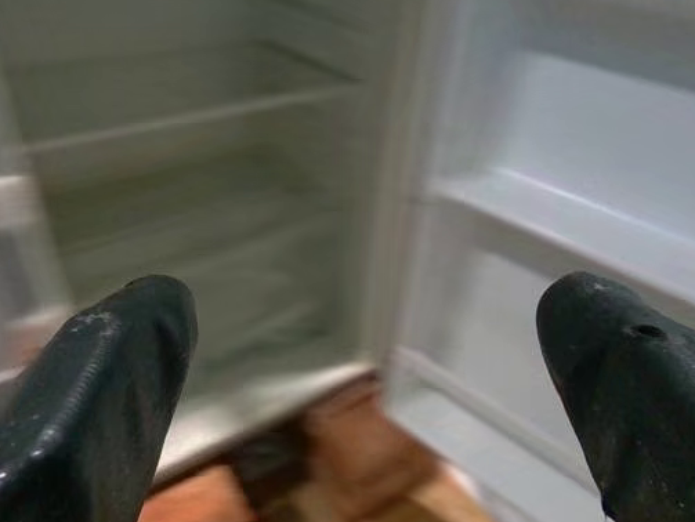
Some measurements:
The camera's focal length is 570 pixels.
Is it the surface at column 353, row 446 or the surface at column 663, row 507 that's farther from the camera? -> surface at column 353, row 446
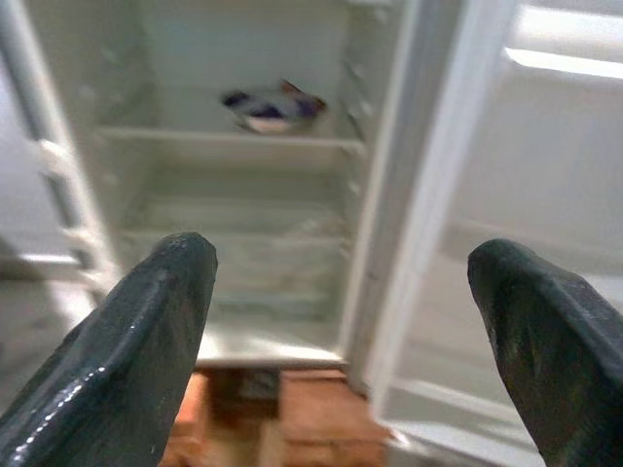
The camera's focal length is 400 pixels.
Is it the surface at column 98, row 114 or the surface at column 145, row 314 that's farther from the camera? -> surface at column 98, row 114
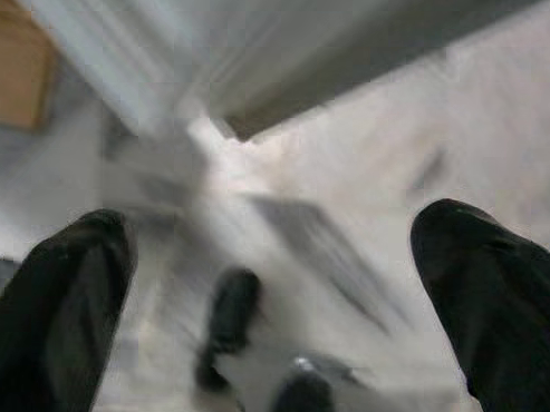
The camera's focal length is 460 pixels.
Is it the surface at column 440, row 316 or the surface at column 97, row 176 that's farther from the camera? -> surface at column 97, row 176
